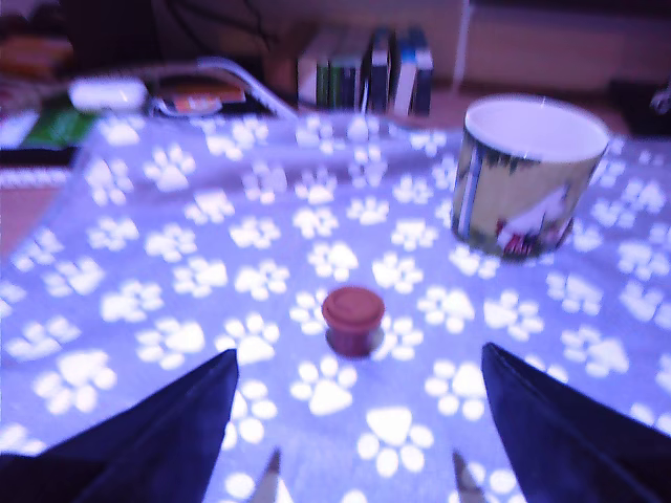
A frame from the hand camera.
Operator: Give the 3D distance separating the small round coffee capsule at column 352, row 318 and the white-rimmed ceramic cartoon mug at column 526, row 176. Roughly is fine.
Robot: approximately 5in
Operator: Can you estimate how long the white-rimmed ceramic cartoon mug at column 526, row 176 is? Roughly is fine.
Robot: approximately 4in
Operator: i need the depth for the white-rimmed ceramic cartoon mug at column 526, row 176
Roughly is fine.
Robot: approximately 10in
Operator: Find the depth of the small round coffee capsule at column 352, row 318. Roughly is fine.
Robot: approximately 9in
